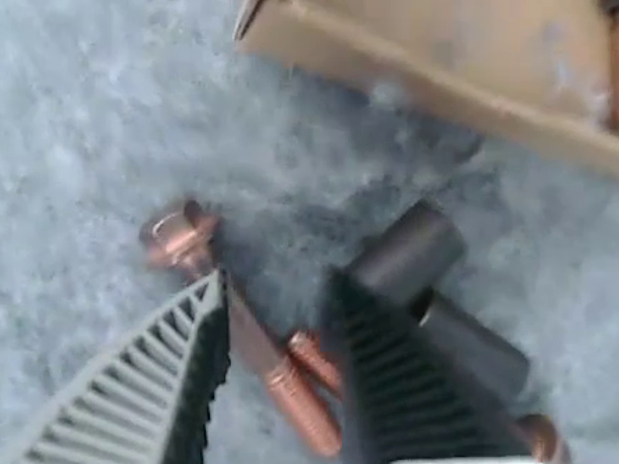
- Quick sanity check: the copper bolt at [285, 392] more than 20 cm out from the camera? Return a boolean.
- false
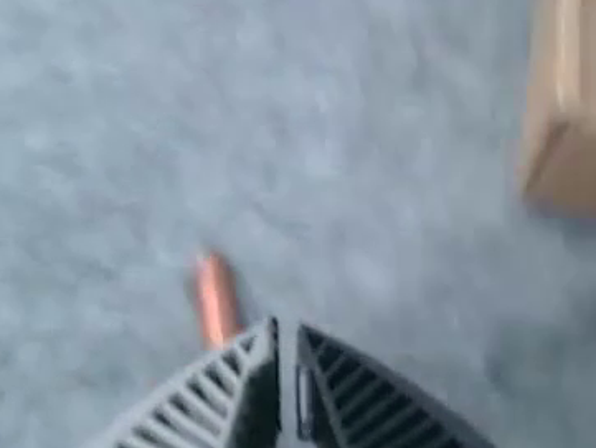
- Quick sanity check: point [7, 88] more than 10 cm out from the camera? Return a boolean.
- true
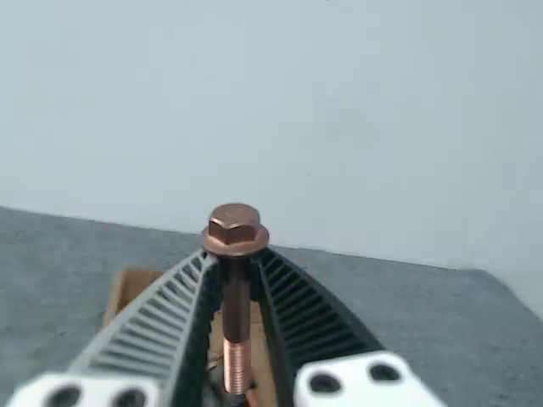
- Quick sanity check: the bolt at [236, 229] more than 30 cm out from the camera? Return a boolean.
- false
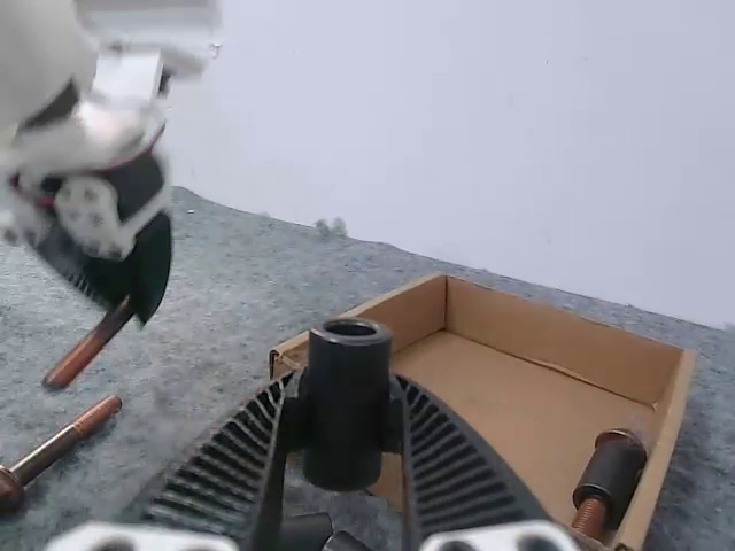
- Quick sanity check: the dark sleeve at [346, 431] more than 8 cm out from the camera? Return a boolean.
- true
